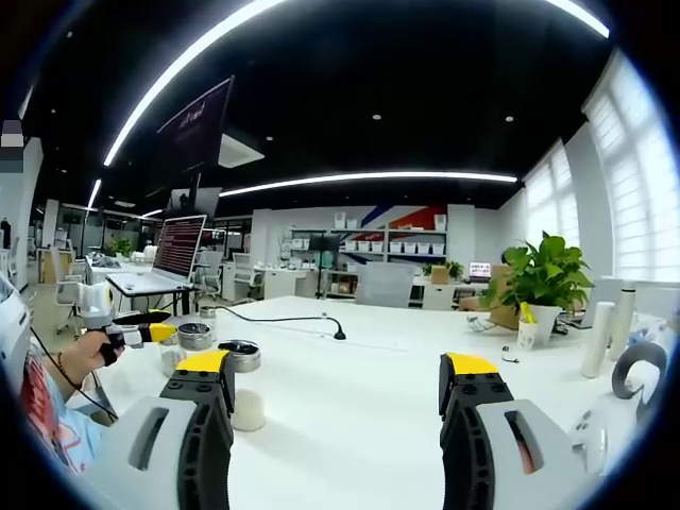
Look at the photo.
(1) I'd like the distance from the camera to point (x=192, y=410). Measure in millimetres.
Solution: 47 millimetres
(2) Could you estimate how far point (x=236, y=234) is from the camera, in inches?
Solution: 220.2 inches
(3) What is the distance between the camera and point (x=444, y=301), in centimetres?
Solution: 273.0 centimetres
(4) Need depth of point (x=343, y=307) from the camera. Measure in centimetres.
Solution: 112.3 centimetres
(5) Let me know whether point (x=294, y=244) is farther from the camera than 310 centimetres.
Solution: yes
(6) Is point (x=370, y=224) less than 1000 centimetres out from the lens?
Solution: yes
